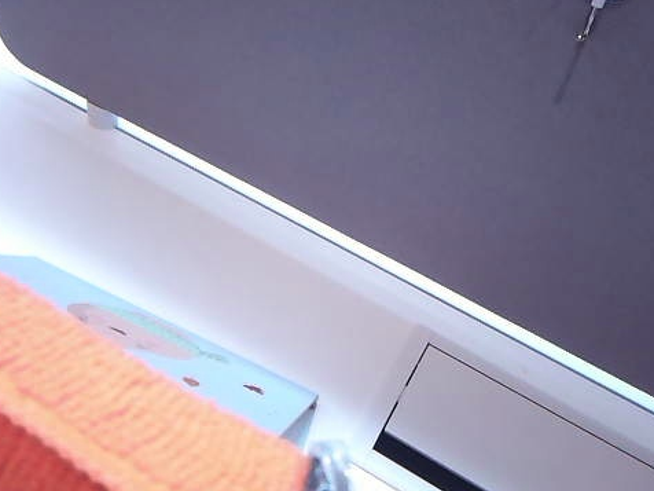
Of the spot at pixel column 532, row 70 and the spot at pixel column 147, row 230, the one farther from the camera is the spot at pixel column 147, row 230.
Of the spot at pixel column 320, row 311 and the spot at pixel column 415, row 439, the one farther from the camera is the spot at pixel column 320, row 311.
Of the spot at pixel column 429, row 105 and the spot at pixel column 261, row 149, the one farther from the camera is the spot at pixel column 261, row 149.
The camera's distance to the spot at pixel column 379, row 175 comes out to 16 inches.
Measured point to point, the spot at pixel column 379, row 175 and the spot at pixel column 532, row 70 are 5 inches apart.
